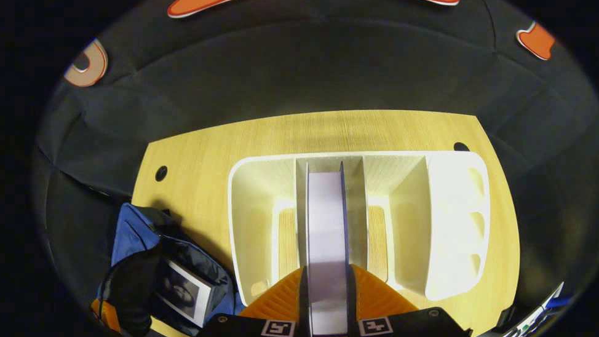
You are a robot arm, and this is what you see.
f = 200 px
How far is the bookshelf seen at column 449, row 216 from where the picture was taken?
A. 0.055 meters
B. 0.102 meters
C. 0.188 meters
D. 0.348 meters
C.
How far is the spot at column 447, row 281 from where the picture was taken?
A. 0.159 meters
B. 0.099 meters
A.
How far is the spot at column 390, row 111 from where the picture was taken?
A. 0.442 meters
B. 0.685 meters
A.
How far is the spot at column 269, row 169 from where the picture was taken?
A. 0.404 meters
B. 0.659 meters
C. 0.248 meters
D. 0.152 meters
C.
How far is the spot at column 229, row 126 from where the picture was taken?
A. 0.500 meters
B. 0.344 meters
A.
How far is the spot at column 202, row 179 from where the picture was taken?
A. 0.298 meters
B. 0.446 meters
B.
